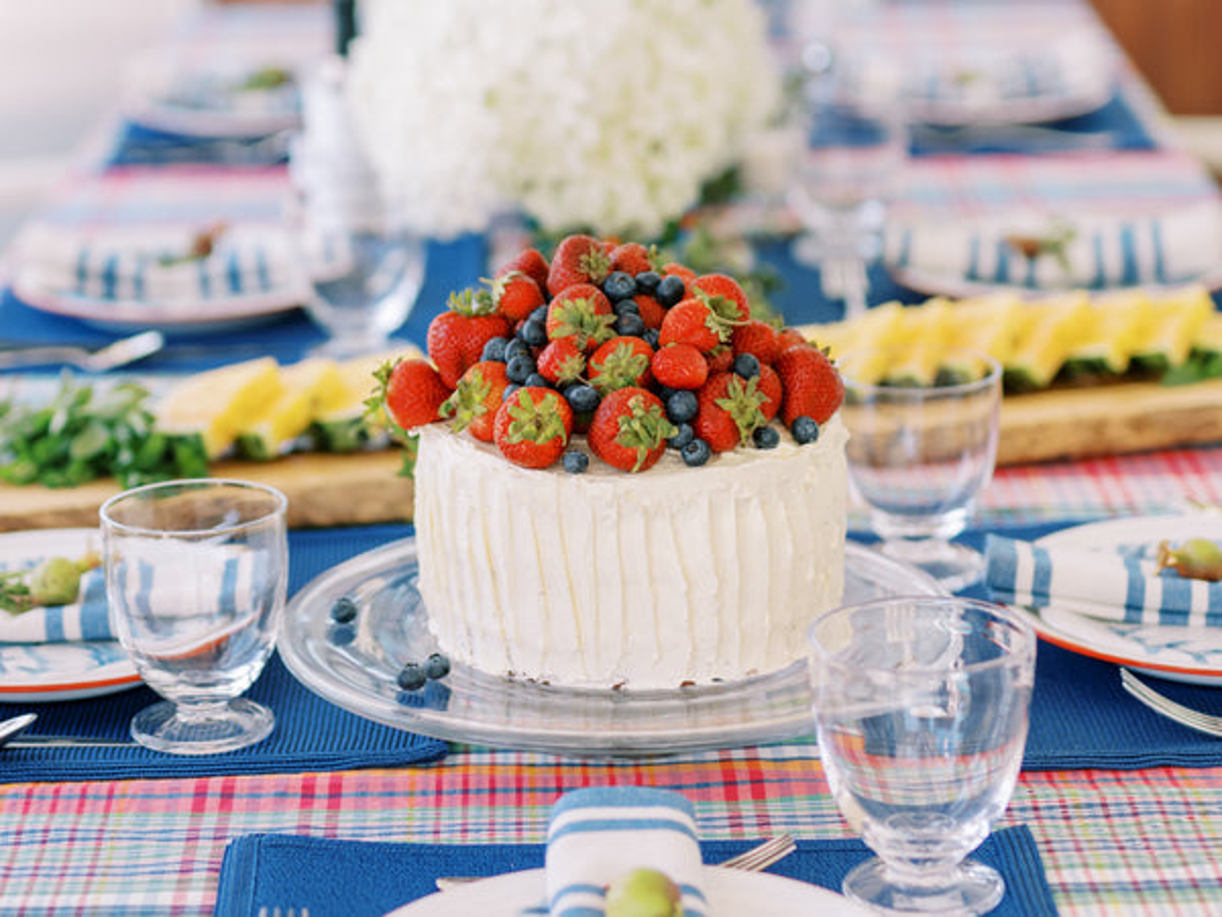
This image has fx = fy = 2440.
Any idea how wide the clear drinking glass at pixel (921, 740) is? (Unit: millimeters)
84 millimetres
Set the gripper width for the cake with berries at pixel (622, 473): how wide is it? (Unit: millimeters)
214 millimetres
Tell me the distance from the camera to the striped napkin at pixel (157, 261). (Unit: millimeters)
1833 millimetres
